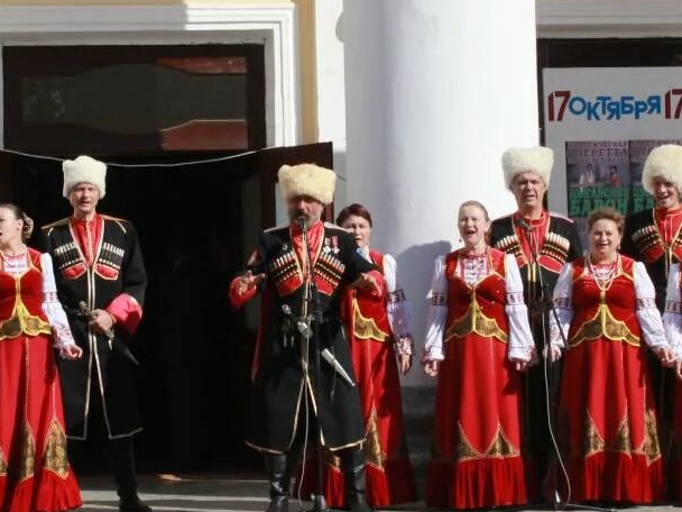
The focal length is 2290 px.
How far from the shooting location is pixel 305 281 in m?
11.1

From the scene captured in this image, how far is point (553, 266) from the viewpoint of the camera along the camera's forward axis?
11.7 metres

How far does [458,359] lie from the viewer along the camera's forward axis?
1147 cm

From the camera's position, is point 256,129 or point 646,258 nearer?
point 646,258

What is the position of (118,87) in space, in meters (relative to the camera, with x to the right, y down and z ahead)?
(-1.43, -1.09, 14.70)

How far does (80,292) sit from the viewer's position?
11.2 meters

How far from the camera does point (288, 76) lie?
14615 mm

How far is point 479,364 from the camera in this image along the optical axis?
11404mm

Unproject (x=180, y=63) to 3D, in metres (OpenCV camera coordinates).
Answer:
(-1.04, -1.24, 14.75)

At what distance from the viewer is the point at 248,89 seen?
14786 millimetres

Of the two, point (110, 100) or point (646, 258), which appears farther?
point (110, 100)

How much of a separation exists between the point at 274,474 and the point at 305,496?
341 millimetres

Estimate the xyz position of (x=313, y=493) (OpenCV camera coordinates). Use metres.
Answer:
(-0.14, 1.16, 11.34)

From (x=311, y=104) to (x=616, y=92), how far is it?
2025 mm

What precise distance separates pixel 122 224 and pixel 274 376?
109 cm

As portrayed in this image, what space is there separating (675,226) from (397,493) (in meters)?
1.99

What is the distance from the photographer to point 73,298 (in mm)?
11249

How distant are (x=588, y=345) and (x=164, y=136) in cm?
412

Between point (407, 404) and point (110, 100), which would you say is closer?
point (407, 404)

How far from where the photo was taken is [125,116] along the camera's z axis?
14677 mm

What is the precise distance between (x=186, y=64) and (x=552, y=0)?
94.0 inches
